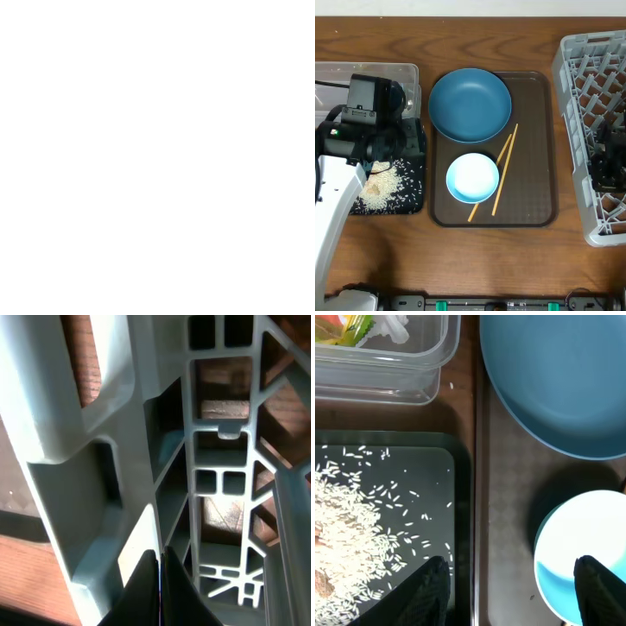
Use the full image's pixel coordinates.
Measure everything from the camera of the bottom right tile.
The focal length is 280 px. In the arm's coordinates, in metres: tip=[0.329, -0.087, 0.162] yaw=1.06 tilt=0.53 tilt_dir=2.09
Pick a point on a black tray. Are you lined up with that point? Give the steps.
Black tray: at (404, 463)
Spot straight below the gripper: (455, 506)
Offset right in the image: about -0.044 m
Offset up in the image: about 0.037 m
Image right, in the arm's axes = (cos(yaw), sin(yaw)) = (cos(1.06), sin(1.06)) = (0.489, 0.872)
Image up, in the arm's axes = (-sin(yaw), cos(yaw)) = (-0.872, 0.489)
Move = offset right * image right + offset up * image up = -0.044 * (0.489, 0.872) + 0.037 * (-0.872, 0.489) = (-0.054, -0.020) m
New position = tip + move = (0.329, -0.087) + (-0.054, -0.020) = (0.275, -0.107) m
Length of the move = sqrt((-0.054)^2 + (-0.020)^2) = 0.058 m
Lined up (within 0.02 m)? 0.058 >= 0.02, so no
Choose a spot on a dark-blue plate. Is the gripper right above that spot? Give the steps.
Dark-blue plate: at (586, 374)
Spot straight below the gripper: (455, 506)
Offset right in the image: about 0.129 m
Offset up in the image: about 0.131 m
Image right, in the arm's axes = (cos(yaw), sin(yaw)) = (cos(1.06), sin(1.06)) = (0.489, 0.872)
Image up, in the arm's axes = (-sin(yaw), cos(yaw)) = (-0.872, 0.489)
Move = offset right * image right + offset up * image up = 0.129 * (0.489, 0.872) + 0.131 * (-0.872, 0.489) = (-0.051, 0.177) m
New position = tip + move = (0.329, -0.087) + (-0.051, 0.177) = (0.278, 0.090) m
Length of the move = sqrt((-0.051)^2 + 0.177^2) = 0.184 m
Lined up (within 0.02 m)? 0.184 >= 0.02, so no
